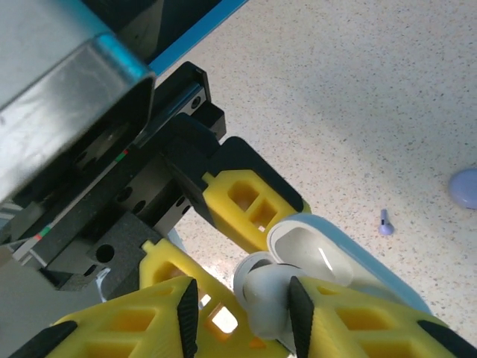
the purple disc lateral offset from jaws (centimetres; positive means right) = +26.1
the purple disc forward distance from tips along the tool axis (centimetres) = 23.7
